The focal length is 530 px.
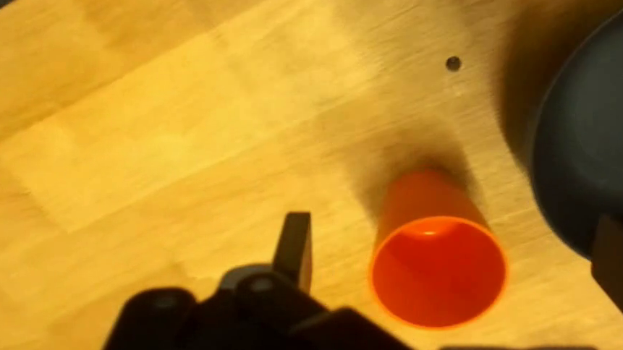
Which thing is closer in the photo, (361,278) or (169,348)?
(169,348)

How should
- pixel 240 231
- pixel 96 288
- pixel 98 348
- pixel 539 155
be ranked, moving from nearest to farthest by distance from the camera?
pixel 539 155
pixel 240 231
pixel 96 288
pixel 98 348

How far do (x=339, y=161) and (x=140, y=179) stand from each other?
0.141 metres

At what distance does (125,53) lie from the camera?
344mm

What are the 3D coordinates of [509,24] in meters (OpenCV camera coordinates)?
(0.117, -0.089, 0.305)

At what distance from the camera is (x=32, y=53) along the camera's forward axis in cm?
35.1

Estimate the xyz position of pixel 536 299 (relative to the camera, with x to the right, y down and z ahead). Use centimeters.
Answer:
(16.9, 9.4, 38.6)

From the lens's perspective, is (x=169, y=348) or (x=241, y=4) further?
(x=241, y=4)

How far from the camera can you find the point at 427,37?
0.314 meters

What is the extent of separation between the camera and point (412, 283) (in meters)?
0.331

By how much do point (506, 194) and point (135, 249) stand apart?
0.273 meters

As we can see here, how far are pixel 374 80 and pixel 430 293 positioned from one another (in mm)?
137

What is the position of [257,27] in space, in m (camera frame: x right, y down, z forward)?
(-0.032, -0.089, 0.325)

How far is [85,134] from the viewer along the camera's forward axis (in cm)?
37.2

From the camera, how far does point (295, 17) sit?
0.320 m

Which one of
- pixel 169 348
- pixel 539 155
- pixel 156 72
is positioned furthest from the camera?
pixel 156 72

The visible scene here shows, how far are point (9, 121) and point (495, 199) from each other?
33.2 centimetres

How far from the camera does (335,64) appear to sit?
329 millimetres

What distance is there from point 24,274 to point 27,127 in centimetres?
12.7

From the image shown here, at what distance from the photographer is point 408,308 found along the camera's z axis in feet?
1.014

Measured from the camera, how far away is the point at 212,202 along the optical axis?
383 millimetres

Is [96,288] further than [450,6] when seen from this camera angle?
Yes
